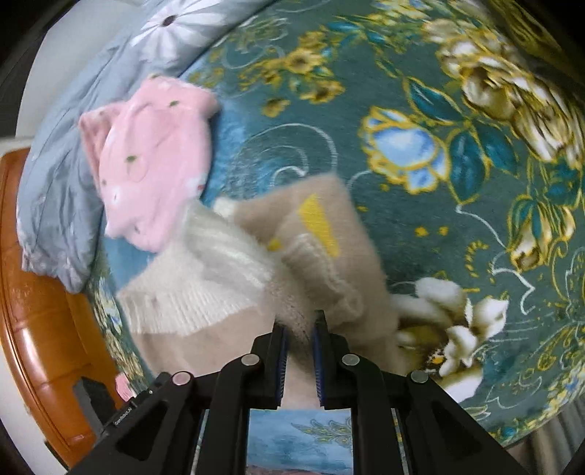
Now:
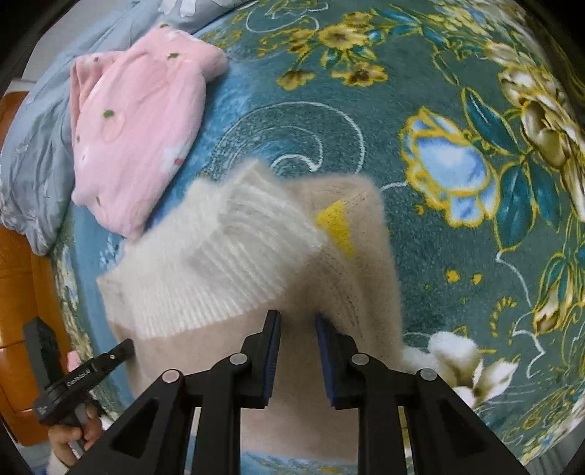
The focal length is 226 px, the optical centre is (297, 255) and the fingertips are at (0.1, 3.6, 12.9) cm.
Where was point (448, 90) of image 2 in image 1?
[392, 84]
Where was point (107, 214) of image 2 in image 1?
[148, 239]
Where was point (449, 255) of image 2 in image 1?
[414, 216]
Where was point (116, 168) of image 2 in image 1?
[150, 201]
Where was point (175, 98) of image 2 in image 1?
[185, 139]
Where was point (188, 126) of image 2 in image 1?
[202, 159]
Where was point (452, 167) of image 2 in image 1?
[404, 148]
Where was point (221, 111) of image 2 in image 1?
[225, 142]
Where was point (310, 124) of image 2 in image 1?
[293, 141]
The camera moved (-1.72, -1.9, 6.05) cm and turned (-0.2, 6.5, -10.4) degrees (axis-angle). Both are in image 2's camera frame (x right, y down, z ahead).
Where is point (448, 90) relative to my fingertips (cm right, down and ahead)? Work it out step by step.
Same point in image 1: (392, 84)
Lens distortion: too large to triangulate
Depth ≈ 11.5 cm
Right of the camera ≈ 12.4 cm
Down from the camera ≈ -13.6 cm
From the fingertips = (right, down, depth) - fingertips = (12.4, -13.6, 11.5) - (0.1, 3.6, 12.9) = (12.3, -17.2, -1.4) cm
If I closed now, would that point be between the fingertips? no
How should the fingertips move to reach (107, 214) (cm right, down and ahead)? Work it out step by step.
Same point in image 1: (148, 239)
Lens distortion: too large to triangulate
Depth ≈ 20.1 cm
Right of the camera ≈ -23.4 cm
Down from the camera ≈ -5.1 cm
From the fingertips = (right, down, depth) - fingertips = (-23.4, -5.1, 20.1) - (0.1, 3.6, 12.9) = (-23.5, -8.7, 7.2) cm
If I closed now, would that point be between the fingertips? no
